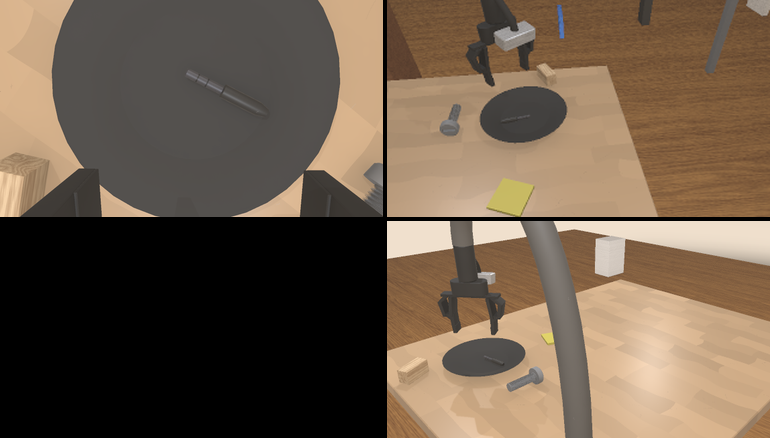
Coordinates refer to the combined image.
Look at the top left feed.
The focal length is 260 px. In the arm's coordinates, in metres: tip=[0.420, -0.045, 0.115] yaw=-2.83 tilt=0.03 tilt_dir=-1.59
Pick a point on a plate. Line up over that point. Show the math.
Plate: at (183, 122)
Where the gripper would land: (197, 134)
Gap right in the picture ≈ -0.011 m
Gap up in the picture ≈ 0.010 m
Picture right, in the arm's axes = (cos(yaw), sin(yaw)) = (cos(-2.83), sin(-2.83)) = (-0.952, -0.307)
Picture up, in the arm's axes = (-sin(yaw), cos(yaw)) = (0.307, -0.952)
Move = gap right * picture right + gap up * picture up = -0.011 * (-0.952, -0.307) + 0.010 * (0.307, -0.952) = (0.014, -0.006) m
New position = tip + move = (0.420, -0.045) + (0.014, -0.006) = (0.434, -0.051) m
Distance to move = sqrt(0.014^2 + (-0.006)^2) = 0.015 m
Lined up before moving (within 0.02 m)? 0.015 < 0.02, so yes
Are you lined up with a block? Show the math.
Block: at (21, 183)
Where the gripper would land: (197, 134)
Gap right in the picture ≈ -0.119 m
Gap up in the picture ≈ -0.026 m
Picture right, in the arm's axes = (cos(yaw), sin(yaw)) = (cos(-2.83), sin(-2.83)) = (-0.952, -0.307)
Picture up, in the arm's axes = (-sin(yaw), cos(yaw)) = (0.307, -0.952)
Move = gap right * picture right + gap up * picture up = -0.119 * (-0.952, -0.307) + (-0.026) * (0.307, -0.952) = (0.105, 0.061) m
New position = tip + move = (0.420, -0.045) + (0.105, 0.061) = (0.525, 0.016) m
Distance to move = sqrt(0.105^2 + 0.061^2) = 0.121 m
Lined up (within 0.02 m)? 0.121 >= 0.02, so no
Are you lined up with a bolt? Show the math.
Bolt: at (378, 179)
Where the gripper would land: (197, 134)
Gap right in the picture ≈ 0.126 m
Gap up in the picture ≈ -0.026 m
Picture right, in the arm's axes = (cos(yaw), sin(yaw)) = (cos(-2.83), sin(-2.83)) = (-0.952, -0.307)
Picture up, in the arm's axes = (-sin(yaw), cos(yaw)) = (0.307, -0.952)
Move = gap right * picture right + gap up * picture up = 0.126 * (-0.952, -0.307) + (-0.026) * (0.307, -0.952) = (-0.128, -0.014) m
New position = tip + move = (0.420, -0.045) + (-0.128, -0.014) = (0.292, -0.059) m
Distance to move = sqrt((-0.128)^2 + (-0.014)^2) = 0.129 m
Lined up (within 0.02 m)? 0.129 >= 0.02, so no
